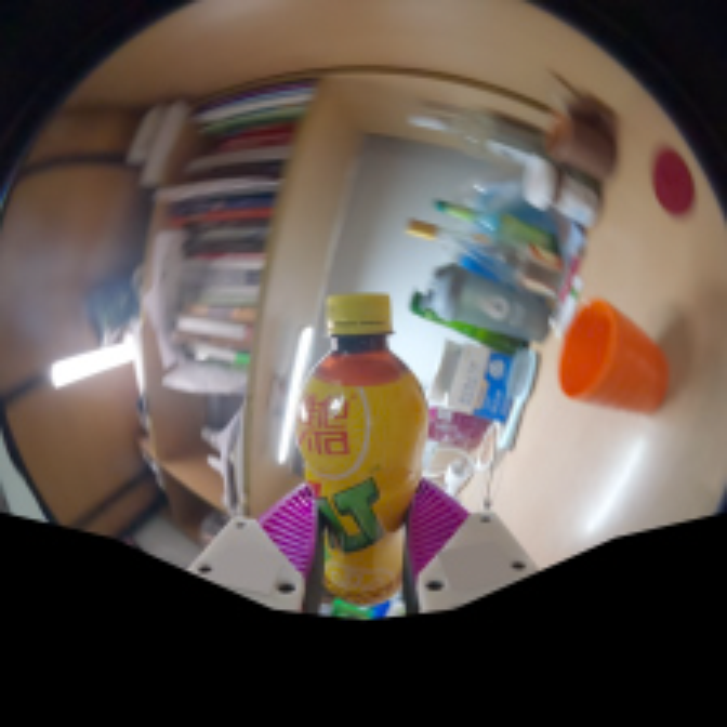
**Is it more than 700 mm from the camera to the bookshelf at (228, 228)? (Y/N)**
N

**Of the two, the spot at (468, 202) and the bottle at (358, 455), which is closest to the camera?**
Closer: the bottle at (358, 455)

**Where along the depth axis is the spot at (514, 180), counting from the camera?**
It's roughly 37.1 cm from the lens.

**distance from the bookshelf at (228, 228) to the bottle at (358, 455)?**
Somewhere around 52.0 cm.

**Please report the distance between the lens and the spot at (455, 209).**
Approximately 42.6 cm.

